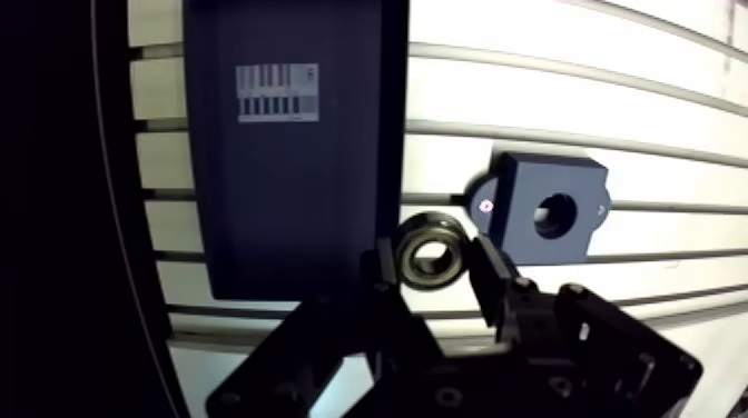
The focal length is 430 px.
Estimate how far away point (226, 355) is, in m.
0.324
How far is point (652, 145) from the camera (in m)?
0.283
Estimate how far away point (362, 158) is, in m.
0.267
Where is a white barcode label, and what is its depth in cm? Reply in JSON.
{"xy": [275, 92], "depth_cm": 24.7}
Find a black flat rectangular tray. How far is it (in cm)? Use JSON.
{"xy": [291, 167], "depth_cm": 26.7}
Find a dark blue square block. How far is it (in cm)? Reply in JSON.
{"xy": [519, 217], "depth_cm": 26.9}
